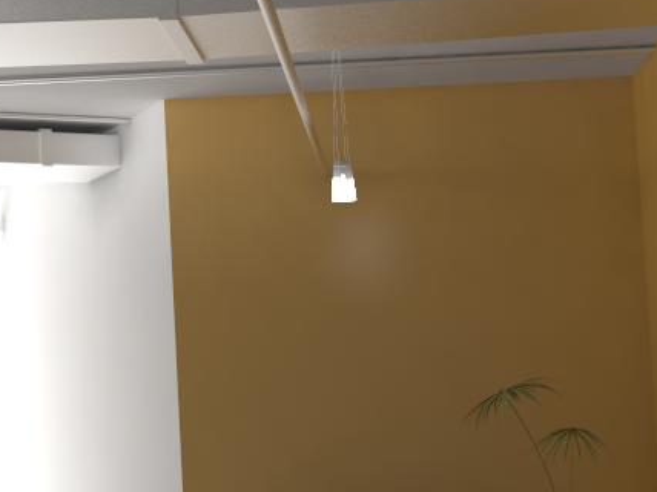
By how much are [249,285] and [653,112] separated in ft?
12.0

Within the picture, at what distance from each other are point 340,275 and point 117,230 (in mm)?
2478

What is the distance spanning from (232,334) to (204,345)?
249 millimetres

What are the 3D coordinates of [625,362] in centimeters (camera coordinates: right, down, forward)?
(253, 100, 1144)

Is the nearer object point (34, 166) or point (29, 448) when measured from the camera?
point (34, 166)

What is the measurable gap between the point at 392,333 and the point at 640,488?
2.49m

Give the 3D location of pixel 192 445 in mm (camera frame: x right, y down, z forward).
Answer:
(-1138, 1685, 11557)

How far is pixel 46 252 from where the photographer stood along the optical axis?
49.3ft

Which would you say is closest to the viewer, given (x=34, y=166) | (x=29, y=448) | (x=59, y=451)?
(x=34, y=166)

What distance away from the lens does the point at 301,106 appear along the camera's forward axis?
8.68 metres

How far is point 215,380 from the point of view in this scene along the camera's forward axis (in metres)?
11.6

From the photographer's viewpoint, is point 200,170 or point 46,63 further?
point 200,170

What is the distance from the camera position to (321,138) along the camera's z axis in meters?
11.8

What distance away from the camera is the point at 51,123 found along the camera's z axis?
12685 millimetres

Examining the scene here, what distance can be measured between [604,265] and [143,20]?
5432mm

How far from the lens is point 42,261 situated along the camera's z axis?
1518 cm

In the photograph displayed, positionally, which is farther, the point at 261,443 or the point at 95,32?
the point at 261,443

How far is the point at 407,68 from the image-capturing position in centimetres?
1104

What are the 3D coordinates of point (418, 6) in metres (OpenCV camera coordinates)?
(0.50, -1.32, 7.53)

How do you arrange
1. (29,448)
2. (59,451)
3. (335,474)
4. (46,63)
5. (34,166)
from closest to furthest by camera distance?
(46,63) < (335,474) < (34,166) < (59,451) < (29,448)

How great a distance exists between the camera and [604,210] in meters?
11.6

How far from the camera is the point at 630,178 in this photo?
1159 centimetres

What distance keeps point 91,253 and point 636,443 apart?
567cm
